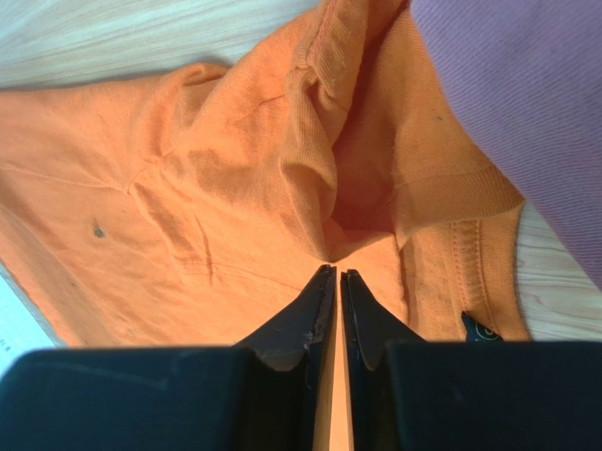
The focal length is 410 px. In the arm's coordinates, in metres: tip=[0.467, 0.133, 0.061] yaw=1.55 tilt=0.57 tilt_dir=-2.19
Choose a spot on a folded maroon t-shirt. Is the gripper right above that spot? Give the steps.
Folded maroon t-shirt: pixel (601, 141)
Where the gripper would land: (356, 246)
Error right in the picture ≈ 0.065 m
Error up in the picture ≈ 0.072 m
Picture right, in the arm's axes = (cos(yaw), sin(yaw)) = (cos(1.55), sin(1.55)) = (0.021, 1.000)
Picture up, in the arm's axes = (-sin(yaw), cos(yaw)) = (-1.000, 0.021)
Move = error right * picture right + error up * picture up = 0.065 * (0.021, 1.000) + 0.072 * (-1.000, 0.021) = (-0.071, 0.067) m
Target = tip + move = (0.467, 0.133) + (-0.071, 0.067) = (0.396, 0.200) m
Length of the move = sqrt((-0.071)^2 + 0.067^2) = 0.098 m
Lined up (within 0.02 m)? 0.098 >= 0.02, so no
